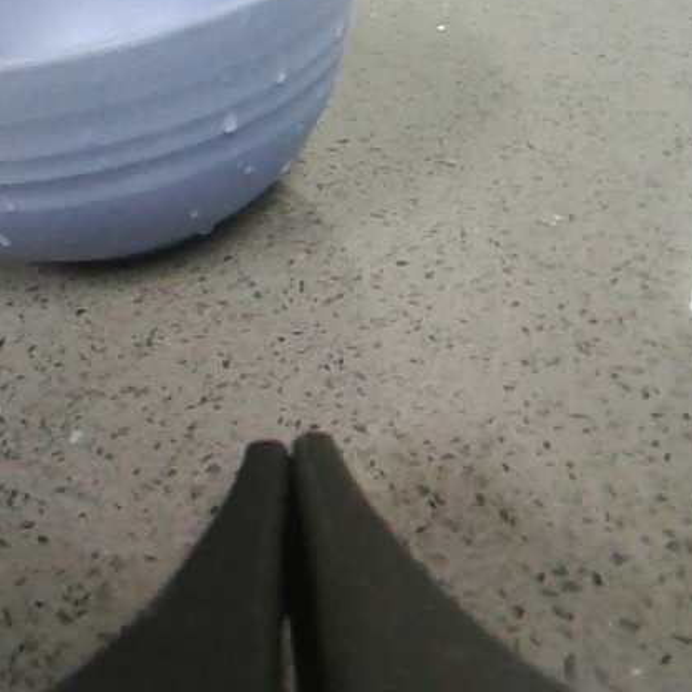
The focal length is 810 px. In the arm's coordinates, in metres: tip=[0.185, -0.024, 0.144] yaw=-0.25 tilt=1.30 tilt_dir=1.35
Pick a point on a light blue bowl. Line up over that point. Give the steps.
Light blue bowl: at (60, 77)
Spot straight below the gripper: (327, 617)
Error right in the image ≈ -0.037 m
Error up in the image ≈ 0.067 m
Image right, in the arm's axes = (cos(yaw), sin(yaw)) = (cos(-0.25), sin(-0.25)) = (0.969, -0.247)
Image up, in the arm's axes = (-sin(yaw), cos(yaw)) = (0.247, 0.969)
Move = error right * image right + error up * image up = -0.037 * (0.969, -0.247) + 0.067 * (0.247, 0.969) = (-0.019, 0.074) m
Goal = tip + move = (0.185, -0.024) + (-0.019, 0.074) = (0.166, 0.050) m
Distance to move = sqrt((-0.019)^2 + 0.074^2) = 0.076 m
Lined up before moving (within 0.02 m)? 0.076 >= 0.02, so no
